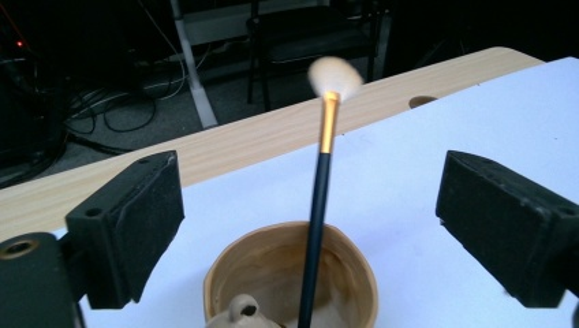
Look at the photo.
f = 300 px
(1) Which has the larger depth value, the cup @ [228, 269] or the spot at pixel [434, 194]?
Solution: The spot at pixel [434, 194] is further away.
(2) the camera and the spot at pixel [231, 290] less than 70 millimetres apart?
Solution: No
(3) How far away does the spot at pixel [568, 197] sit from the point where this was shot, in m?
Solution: Its depth is about 0.251 metres.
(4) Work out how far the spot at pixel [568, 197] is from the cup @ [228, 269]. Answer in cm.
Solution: About 28.9 centimetres, straight-line.
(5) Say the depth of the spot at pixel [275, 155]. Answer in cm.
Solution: Somewhere near 31.5 centimetres.
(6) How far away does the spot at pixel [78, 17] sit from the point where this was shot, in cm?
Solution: Looks like 120.6 centimetres.
